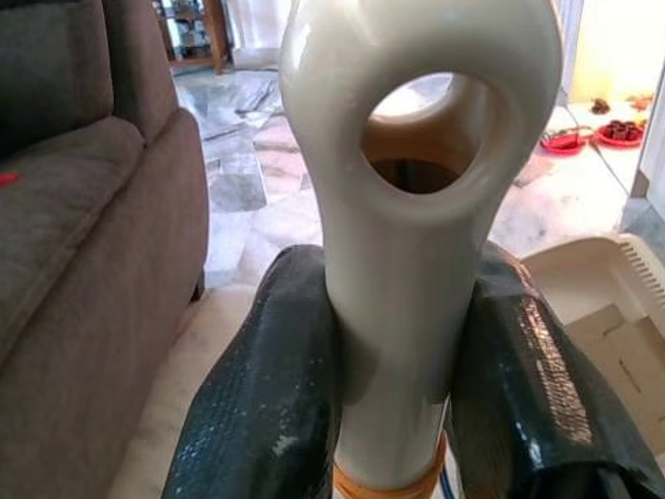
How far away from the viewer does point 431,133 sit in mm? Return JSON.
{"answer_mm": 72}
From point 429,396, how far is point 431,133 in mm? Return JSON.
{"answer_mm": 41}
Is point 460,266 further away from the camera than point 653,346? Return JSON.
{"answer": false}
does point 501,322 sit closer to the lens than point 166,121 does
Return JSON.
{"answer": true}
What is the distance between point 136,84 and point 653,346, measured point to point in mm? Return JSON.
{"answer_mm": 866}
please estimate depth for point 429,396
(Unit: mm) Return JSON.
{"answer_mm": 86}
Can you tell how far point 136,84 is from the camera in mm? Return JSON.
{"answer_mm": 948}
